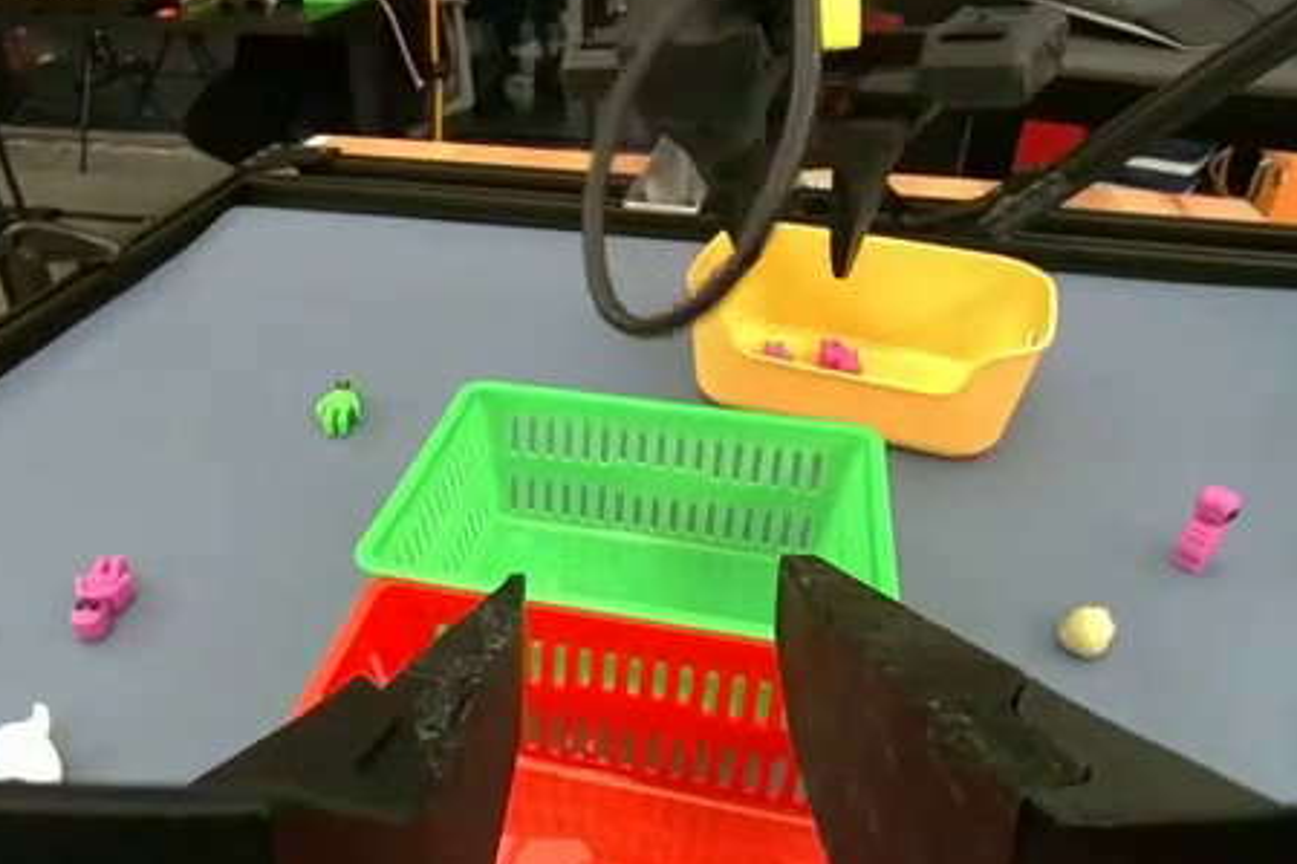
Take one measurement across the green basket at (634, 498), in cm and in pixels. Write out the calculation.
Actual size ≈ 15.3 cm
Edge pixels: (403, 481), (893, 542)
Size in the image = √((893 - 403)² + (542 - 481)²) = 494 px
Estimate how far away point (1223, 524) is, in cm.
33.4
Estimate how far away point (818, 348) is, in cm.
47.6
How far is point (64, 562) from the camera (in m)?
0.360
